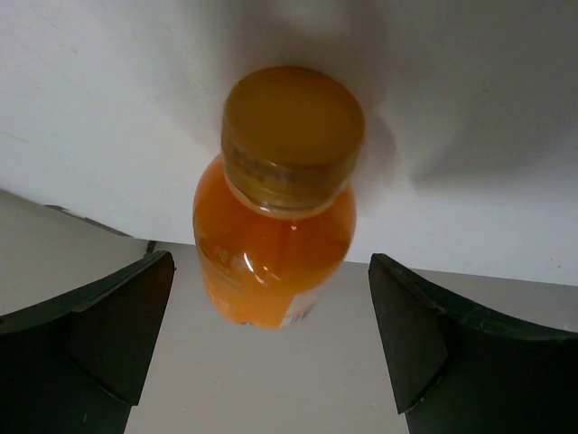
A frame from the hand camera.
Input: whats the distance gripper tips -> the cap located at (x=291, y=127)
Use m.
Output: 0.072
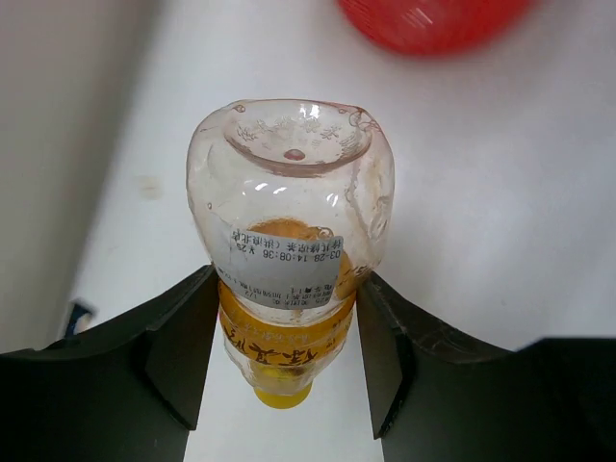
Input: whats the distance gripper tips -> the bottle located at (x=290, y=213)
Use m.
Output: 0.047
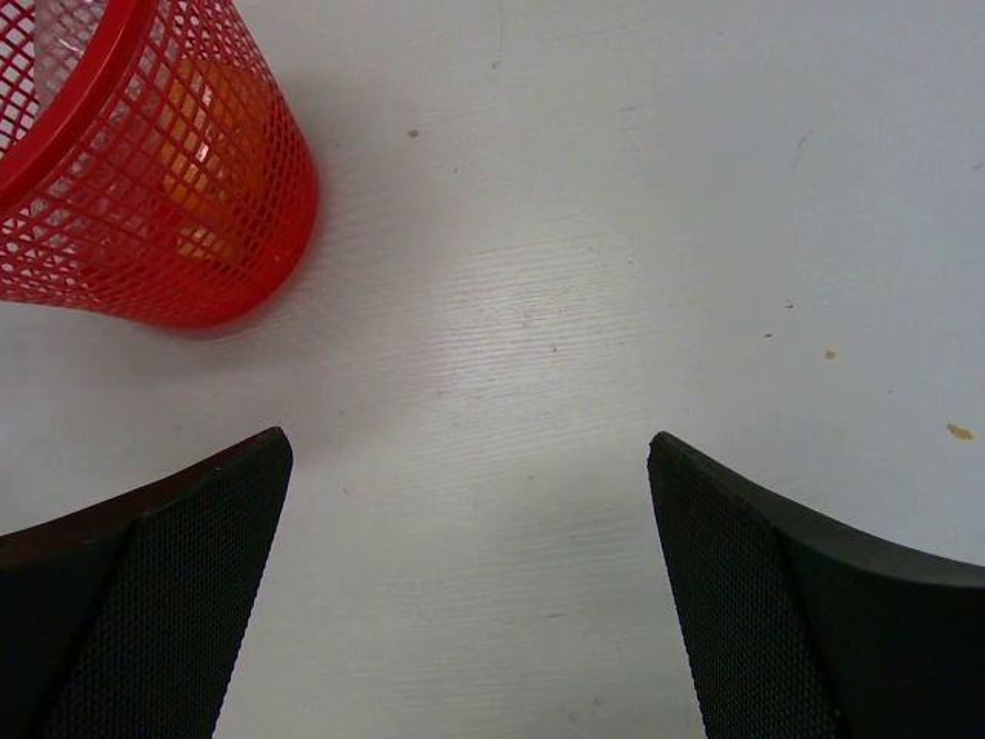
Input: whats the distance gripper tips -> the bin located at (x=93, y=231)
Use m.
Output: 0.196
